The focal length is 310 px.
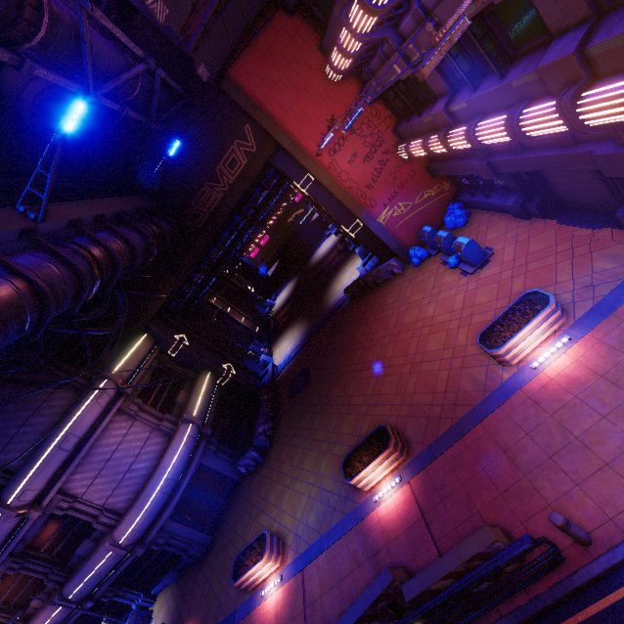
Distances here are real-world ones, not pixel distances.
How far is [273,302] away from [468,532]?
104 feet

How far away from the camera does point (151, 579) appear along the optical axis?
17.2 meters

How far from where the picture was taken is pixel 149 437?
622 inches

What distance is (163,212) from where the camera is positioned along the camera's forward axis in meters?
17.2

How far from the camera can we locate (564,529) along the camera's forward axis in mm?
5508

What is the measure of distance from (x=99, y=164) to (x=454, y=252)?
18366 millimetres

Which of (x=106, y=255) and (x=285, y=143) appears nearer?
(x=106, y=255)

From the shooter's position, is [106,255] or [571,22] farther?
[106,255]

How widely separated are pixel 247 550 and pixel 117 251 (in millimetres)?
12208

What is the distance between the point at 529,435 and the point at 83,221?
1456 centimetres

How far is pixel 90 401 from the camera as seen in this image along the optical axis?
1413 centimetres

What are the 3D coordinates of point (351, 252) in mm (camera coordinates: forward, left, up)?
(26497, -3363, 5021)

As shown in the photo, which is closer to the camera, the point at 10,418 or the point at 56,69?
the point at 56,69

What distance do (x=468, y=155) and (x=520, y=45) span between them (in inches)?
203

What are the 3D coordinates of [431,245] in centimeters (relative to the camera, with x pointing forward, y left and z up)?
(1584, -607, 335)

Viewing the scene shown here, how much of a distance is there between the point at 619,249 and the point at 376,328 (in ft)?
31.2

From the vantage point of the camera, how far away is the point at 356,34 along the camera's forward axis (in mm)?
9434

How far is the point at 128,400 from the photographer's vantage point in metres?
16.1

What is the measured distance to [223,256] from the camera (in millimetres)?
23141

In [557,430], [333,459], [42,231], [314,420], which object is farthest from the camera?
[314,420]

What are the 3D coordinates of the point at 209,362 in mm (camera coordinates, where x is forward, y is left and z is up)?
(21441, 6994, -3441)

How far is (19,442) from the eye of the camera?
13.1 metres

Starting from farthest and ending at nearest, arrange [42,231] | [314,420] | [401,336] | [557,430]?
[314,420], [401,336], [42,231], [557,430]
